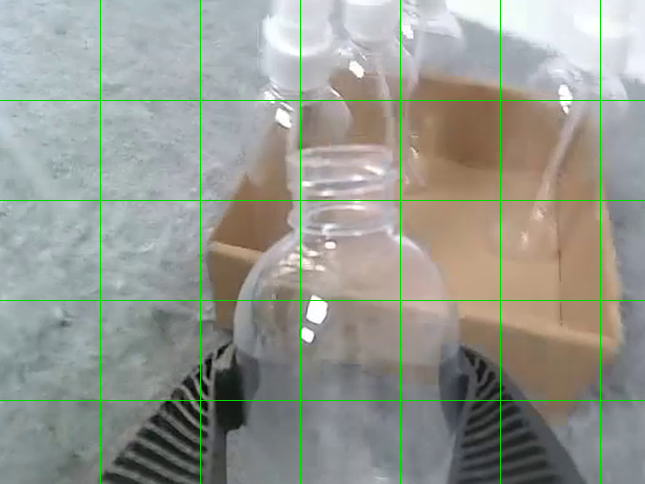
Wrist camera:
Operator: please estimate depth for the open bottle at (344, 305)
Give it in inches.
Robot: I'd estimate 4.4 inches.
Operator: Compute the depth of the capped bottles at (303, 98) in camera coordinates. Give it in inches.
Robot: It's about 8.0 inches away.
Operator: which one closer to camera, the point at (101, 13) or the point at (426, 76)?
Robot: That would be the point at (426, 76).
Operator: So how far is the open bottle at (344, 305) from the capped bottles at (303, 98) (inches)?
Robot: approx 4.3 inches
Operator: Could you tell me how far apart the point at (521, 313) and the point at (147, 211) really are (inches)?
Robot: That's roughly 7.6 inches.
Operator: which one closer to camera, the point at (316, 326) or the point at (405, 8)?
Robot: It's the point at (316, 326).
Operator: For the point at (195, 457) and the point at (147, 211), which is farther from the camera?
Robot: the point at (147, 211)
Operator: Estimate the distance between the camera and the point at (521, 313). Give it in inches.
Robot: I'd estimate 10.6 inches.
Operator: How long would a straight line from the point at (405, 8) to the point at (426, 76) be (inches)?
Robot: That's roughly 2.2 inches.
